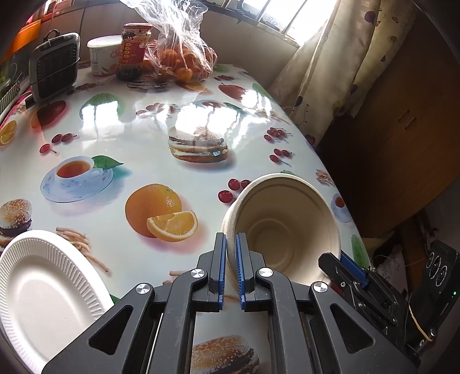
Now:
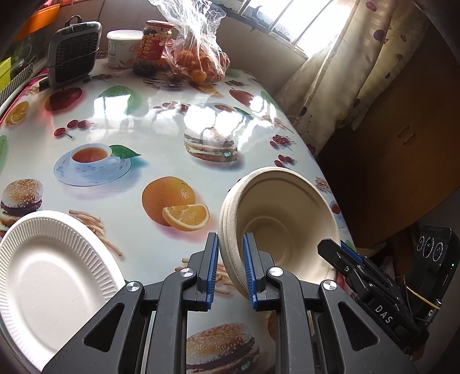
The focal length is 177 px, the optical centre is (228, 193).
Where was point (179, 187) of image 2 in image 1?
[163, 194]
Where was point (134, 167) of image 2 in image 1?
[117, 177]
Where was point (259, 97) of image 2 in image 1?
[252, 90]
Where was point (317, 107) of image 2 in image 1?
[313, 96]
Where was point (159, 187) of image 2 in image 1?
[142, 196]
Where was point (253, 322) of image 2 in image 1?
[253, 330]
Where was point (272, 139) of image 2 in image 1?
[267, 132]
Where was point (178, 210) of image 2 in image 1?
[163, 219]
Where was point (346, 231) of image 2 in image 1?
[352, 225]
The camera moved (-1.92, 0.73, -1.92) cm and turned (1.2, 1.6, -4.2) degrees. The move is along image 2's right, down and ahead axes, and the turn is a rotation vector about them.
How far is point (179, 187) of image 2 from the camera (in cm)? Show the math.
Same point in image 1: (163, 194)
Lens distortion: small
Without the rotation = (163, 194) rotated by (-1.2, -1.6, 4.2) degrees = (157, 193)
Disparity in x = 157 - 179 = -22 px
Pixels from centre = 157 - 228 = -71 px
Depth = (focal length × move right - pixels from centre × move ahead) / disparity = (177 × (-1.92) - (-71) × (-1.92)) / (-22) = (-339.84 - 136.32) / (-22) = -476.16 / (-22) = 21.6 cm
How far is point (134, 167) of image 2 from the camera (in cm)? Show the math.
Same point in image 1: (117, 177)
Lens distortion: too large to triangulate
Depth ≈ 19.6 cm
